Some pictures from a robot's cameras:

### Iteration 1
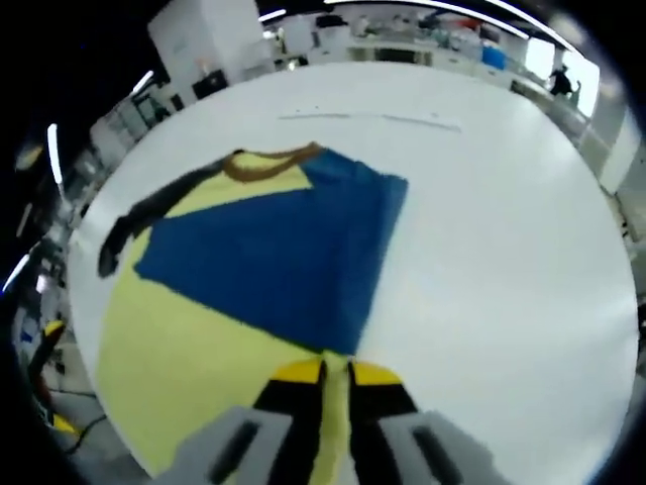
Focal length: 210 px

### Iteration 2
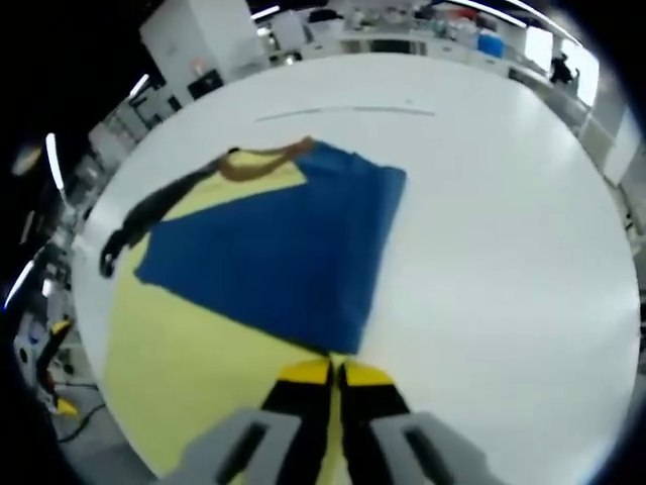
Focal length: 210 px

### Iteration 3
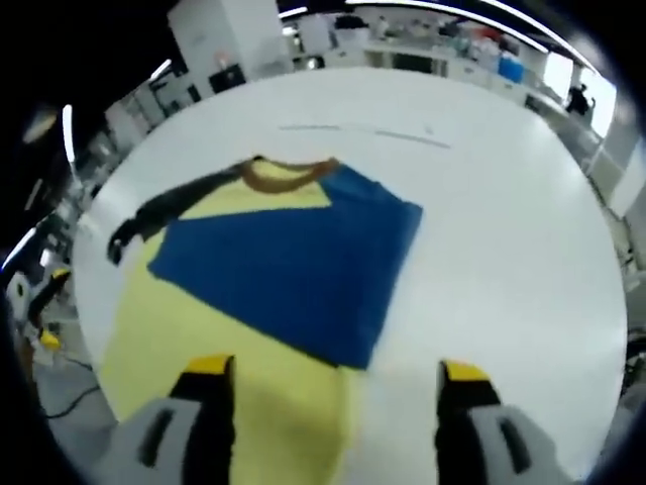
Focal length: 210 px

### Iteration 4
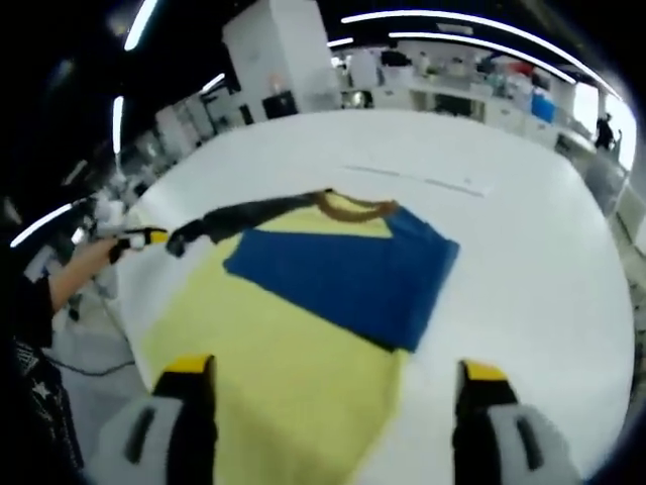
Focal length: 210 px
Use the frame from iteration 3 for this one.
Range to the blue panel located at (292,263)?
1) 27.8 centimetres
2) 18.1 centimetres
2)
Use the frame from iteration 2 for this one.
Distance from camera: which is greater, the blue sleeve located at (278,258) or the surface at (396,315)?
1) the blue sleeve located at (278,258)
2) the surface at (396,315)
1)
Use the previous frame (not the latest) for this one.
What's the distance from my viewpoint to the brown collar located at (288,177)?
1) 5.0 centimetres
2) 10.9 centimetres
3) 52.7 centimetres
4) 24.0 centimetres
4)
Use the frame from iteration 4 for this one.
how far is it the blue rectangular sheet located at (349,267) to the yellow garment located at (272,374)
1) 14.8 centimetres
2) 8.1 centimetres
1)
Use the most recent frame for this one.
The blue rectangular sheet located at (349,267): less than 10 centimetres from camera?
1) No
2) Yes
1)
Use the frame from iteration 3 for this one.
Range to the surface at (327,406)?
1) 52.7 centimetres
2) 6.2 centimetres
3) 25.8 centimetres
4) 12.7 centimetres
4)
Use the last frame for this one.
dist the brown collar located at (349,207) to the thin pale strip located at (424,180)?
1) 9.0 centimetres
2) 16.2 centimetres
2)
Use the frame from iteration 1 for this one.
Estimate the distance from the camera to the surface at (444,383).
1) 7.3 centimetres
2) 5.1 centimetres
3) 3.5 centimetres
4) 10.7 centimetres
4)
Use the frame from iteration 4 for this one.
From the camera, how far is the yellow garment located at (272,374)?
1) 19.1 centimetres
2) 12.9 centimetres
1)
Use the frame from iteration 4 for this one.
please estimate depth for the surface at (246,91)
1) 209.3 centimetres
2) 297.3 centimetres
1)
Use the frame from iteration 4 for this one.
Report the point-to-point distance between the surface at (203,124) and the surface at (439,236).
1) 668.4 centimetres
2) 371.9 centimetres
1)
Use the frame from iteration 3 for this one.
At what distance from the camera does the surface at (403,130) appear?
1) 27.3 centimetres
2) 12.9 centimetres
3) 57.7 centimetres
1)
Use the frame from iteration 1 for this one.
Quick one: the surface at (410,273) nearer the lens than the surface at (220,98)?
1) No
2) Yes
2)
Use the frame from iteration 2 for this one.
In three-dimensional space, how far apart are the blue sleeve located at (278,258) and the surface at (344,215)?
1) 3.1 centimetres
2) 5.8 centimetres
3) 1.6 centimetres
2)
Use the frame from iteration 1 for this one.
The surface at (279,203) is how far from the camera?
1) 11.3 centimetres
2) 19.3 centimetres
2)
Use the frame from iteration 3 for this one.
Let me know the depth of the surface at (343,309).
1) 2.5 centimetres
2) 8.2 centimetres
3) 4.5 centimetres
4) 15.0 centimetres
4)
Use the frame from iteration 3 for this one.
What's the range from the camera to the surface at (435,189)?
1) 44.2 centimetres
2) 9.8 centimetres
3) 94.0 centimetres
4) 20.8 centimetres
4)
